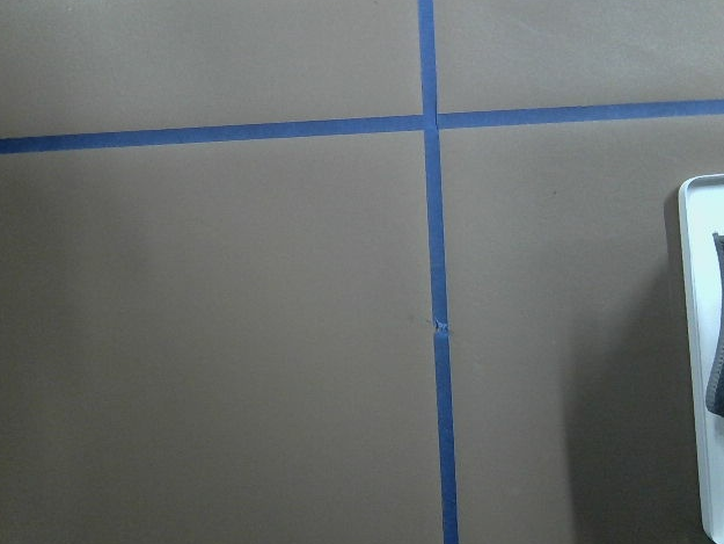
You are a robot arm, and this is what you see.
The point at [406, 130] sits 13.8 inches from the camera.
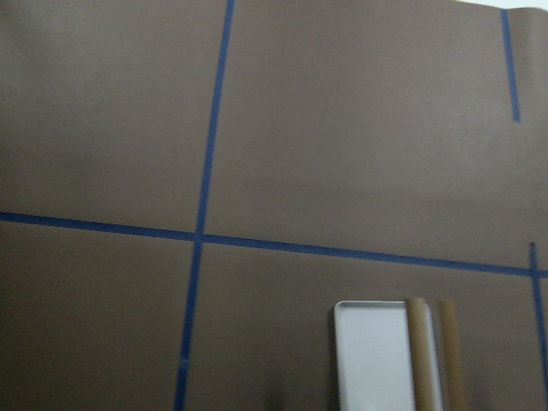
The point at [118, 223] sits 17.7 inches from the camera.
